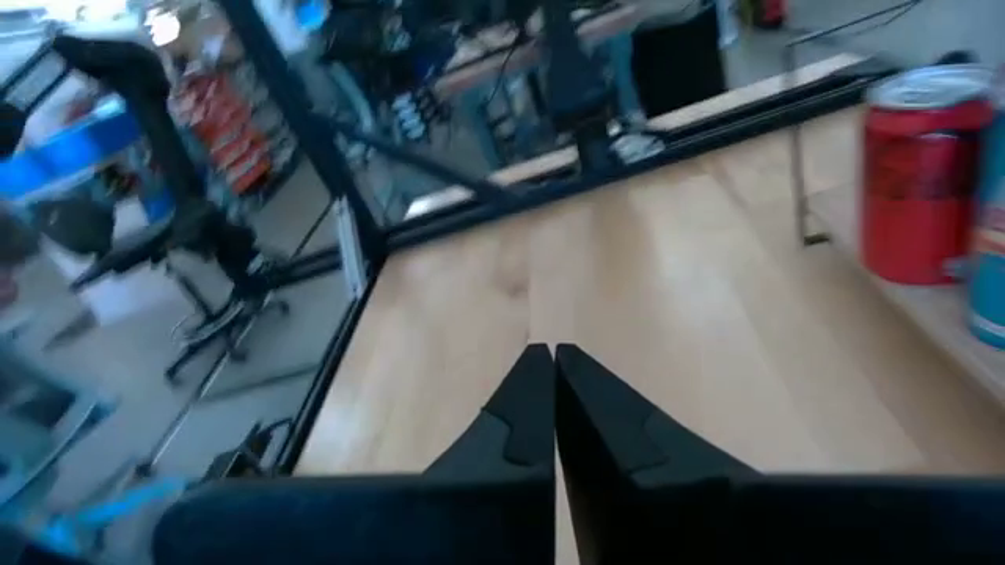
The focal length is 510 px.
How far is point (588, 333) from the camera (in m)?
0.475
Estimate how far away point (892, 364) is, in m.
0.337
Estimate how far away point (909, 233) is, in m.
0.308
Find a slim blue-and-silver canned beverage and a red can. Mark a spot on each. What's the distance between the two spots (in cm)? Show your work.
Slim blue-and-silver canned beverage: pixel (990, 234), depth ≈ 25.3 cm
Red can: pixel (930, 115), depth ≈ 26.9 cm
Offset in the image plane ≈ 6.7 cm
Depth offset = 26.9 − 25.3 = 1.6 cm
Total distance = √(offset in the image plane² + depth offset²) = √(6.7² + 1.6²) = 6.9 cm
